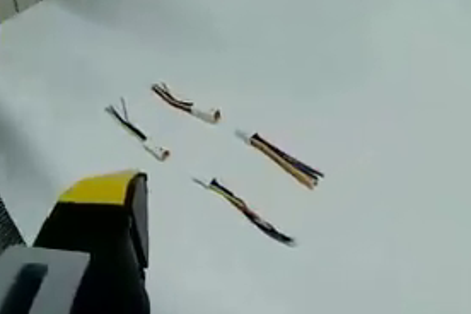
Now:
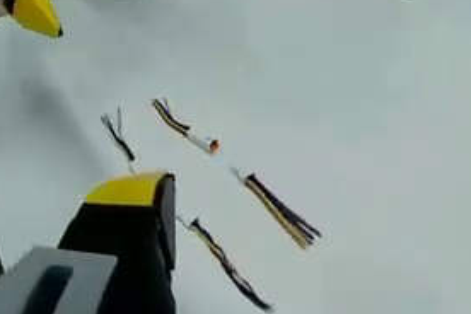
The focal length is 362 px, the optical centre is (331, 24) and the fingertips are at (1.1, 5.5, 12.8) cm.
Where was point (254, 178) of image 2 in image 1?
[258, 137]
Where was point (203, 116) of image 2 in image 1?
[204, 92]
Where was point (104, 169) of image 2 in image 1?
[116, 153]
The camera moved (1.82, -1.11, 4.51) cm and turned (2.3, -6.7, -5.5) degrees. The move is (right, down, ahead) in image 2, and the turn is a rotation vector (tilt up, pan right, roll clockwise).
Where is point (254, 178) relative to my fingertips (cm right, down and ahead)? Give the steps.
Same point in image 1: (258, 137)
Lens distortion: large, but it has little effect on this depth
Without the rotation = (258, 137) rotated by (-2.3, 6.7, 5.5) degrees = (289, 145)
Parallax in x = 289 - 254 = 35 px
Pixels from centre = 289 - 331 = -42 px
Depth = (focal length * move right - pixels from centre * move ahead) / parallax = (362 * 1.82 - (-42) * 4.51) / 35 = (658.84 - (-189.42)) / 35 = 848.26 / 35 = 24.2 cm
Right of the camera ≈ -5.6 cm
Down from the camera ≈ 11.2 cm
From the fingertips = (right, down, depth) - fingertips = (-5.6, 11.2, 24.2) - (1.1, 5.5, 12.8) = (-6.7, 5.7, 11.4) cm
Between the fingers? no
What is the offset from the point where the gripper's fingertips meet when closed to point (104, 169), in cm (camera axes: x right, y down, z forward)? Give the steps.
Same point in image 1: (116, 153)
Lens distortion: too large to triangulate
Depth by eye ≈ 22.6 cm
Right of the camera ≈ -17.8 cm
Down from the camera ≈ 11.4 cm
From the fingertips = (right, down, depth) - fingertips = (-17.8, 11.4, 22.6) - (1.1, 5.5, 12.8) = (-18.9, 5.9, 9.8) cm
Between the fingers? no
